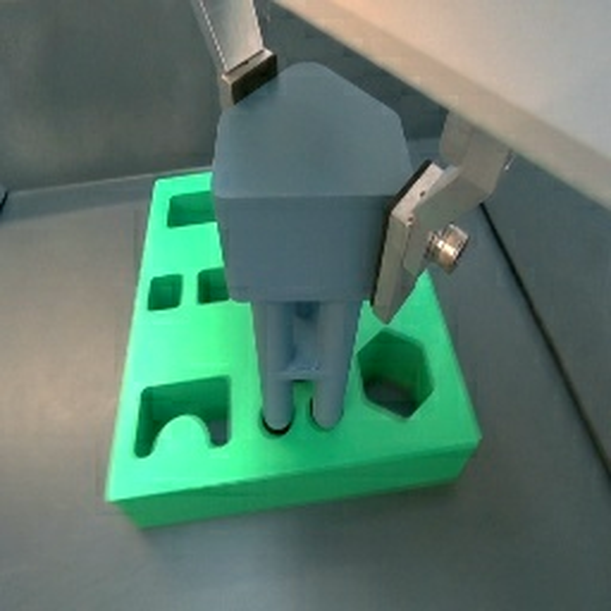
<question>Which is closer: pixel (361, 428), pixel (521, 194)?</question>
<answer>That would be pixel (361, 428).</answer>
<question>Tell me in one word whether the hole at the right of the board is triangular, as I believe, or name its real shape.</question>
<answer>Hexagonal</answer>
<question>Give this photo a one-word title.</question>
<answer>Insertion</answer>
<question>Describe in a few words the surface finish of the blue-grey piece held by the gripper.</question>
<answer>Plain, smooth and matte</answer>
